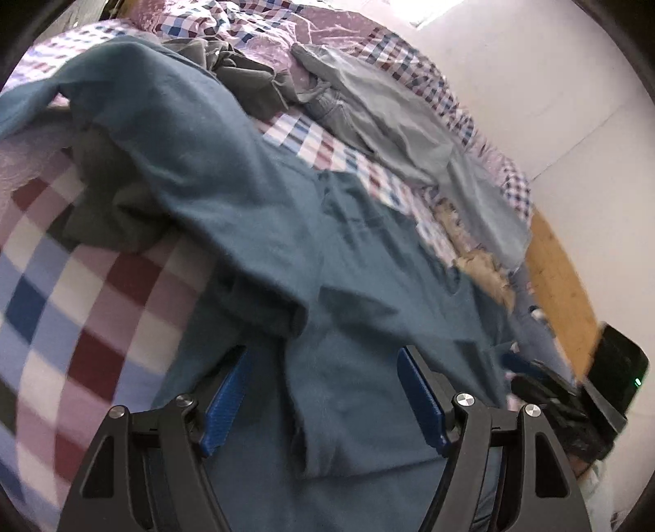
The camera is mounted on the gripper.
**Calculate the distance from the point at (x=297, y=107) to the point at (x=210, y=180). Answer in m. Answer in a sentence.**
The actual distance between the point at (x=297, y=107) and the point at (x=210, y=180) is close to 0.399 m.

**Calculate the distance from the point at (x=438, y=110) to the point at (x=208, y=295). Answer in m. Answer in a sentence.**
The actual distance between the point at (x=438, y=110) and the point at (x=208, y=295) is close to 0.919 m.

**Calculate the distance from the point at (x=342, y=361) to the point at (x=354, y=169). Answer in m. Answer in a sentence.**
The actual distance between the point at (x=342, y=361) and the point at (x=354, y=169) is close to 0.324 m.

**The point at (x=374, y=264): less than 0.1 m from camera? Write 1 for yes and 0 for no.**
0

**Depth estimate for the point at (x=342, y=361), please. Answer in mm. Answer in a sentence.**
In camera coordinates, the point at (x=342, y=361) has a depth of 150 mm.

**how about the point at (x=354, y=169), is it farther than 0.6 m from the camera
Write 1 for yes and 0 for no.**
0

